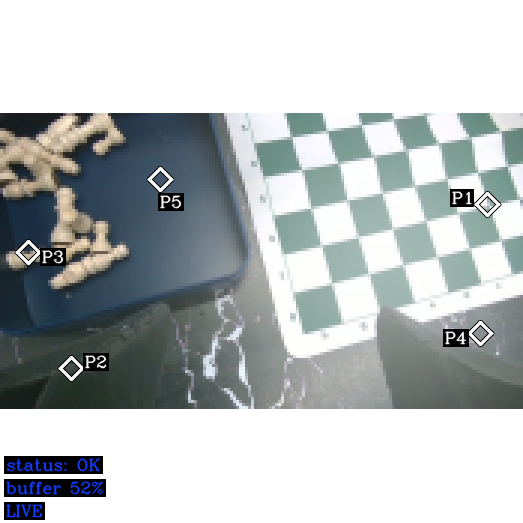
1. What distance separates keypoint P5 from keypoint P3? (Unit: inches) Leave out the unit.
4.9
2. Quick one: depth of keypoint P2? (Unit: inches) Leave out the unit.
3.2
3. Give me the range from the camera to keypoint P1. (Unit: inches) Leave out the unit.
13.6
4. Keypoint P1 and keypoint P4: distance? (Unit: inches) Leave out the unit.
5.2
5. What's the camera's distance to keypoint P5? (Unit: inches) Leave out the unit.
12.7
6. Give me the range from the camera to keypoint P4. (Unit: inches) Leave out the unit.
12.7
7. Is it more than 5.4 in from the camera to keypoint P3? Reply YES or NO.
YES
